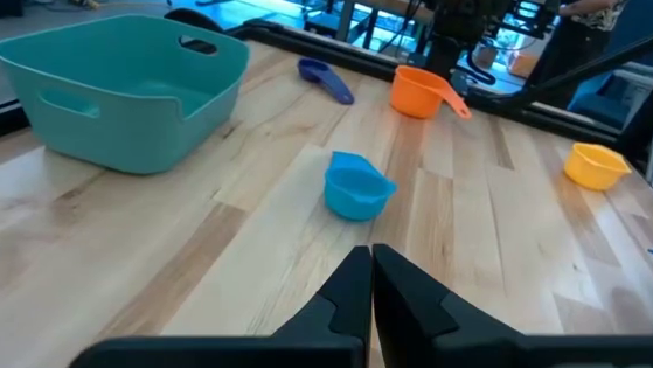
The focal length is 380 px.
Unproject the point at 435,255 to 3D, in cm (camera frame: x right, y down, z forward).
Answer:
(9.7, 6.3, 33.3)

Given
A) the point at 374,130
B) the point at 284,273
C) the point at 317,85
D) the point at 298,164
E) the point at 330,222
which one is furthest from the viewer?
the point at 317,85

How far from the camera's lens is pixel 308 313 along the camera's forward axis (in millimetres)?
66

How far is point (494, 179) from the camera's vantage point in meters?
0.477

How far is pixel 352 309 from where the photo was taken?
2.63 inches

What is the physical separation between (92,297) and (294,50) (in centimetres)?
59.4

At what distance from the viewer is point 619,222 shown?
454 mm

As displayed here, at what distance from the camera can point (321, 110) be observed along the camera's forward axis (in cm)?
54.0

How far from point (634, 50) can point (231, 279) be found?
689mm

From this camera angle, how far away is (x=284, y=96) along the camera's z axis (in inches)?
21.70

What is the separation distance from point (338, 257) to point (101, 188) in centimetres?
20.3

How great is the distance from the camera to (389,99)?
0.613 metres

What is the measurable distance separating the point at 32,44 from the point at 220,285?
26.3 centimetres

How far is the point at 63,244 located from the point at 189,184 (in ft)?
0.353

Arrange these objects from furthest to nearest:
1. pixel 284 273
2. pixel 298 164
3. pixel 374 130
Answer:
pixel 374 130 → pixel 298 164 → pixel 284 273

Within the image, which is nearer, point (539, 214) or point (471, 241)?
point (471, 241)

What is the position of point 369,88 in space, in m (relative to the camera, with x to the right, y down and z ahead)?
(0.075, -0.165, 0.660)

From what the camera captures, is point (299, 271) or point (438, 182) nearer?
point (299, 271)

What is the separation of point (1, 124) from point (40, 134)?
2.15 inches

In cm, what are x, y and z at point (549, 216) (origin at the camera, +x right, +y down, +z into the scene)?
(25.8, 3.8, 42.8)

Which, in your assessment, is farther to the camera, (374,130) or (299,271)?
(374,130)

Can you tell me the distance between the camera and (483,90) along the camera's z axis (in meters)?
0.693

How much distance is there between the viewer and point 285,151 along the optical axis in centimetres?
42.6
